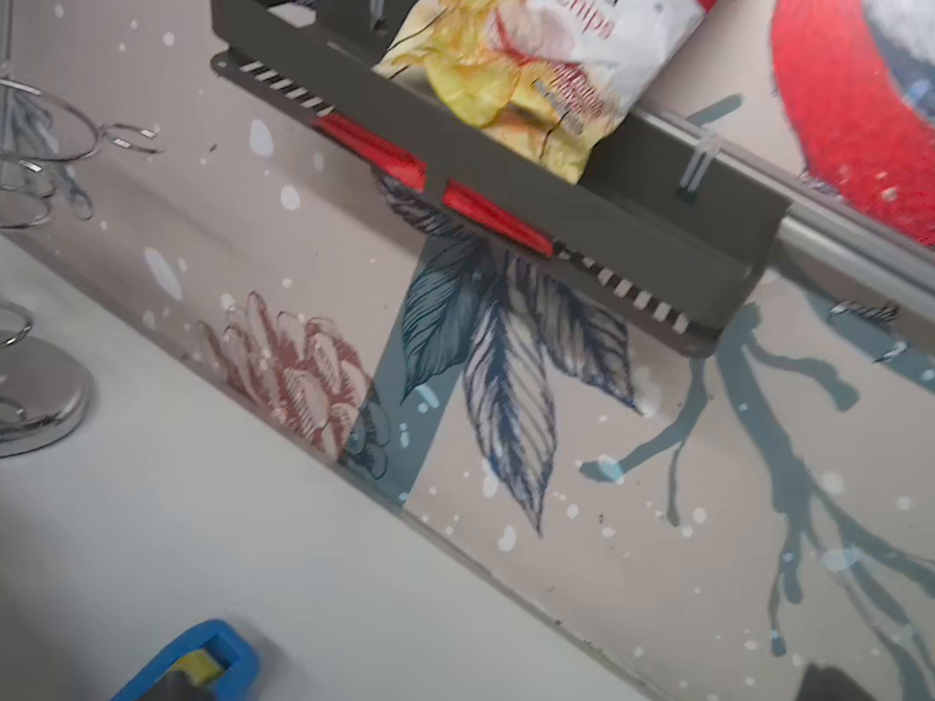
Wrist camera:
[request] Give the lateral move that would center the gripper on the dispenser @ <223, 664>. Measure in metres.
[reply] About 0.183 m left.
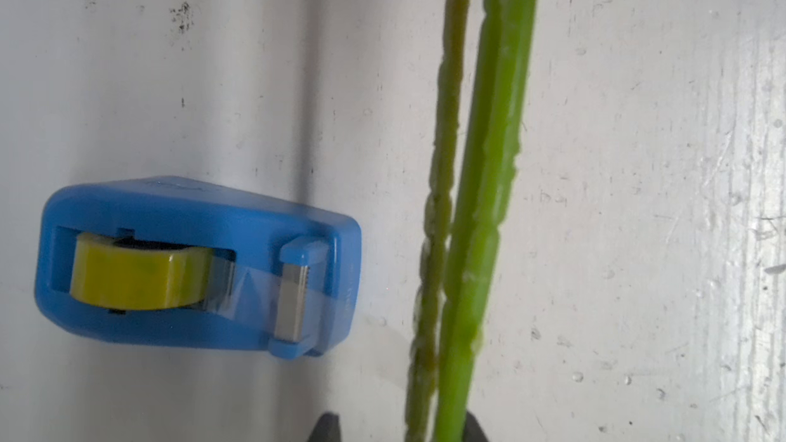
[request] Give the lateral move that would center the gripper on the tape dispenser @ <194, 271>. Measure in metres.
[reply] About 0.072 m left.
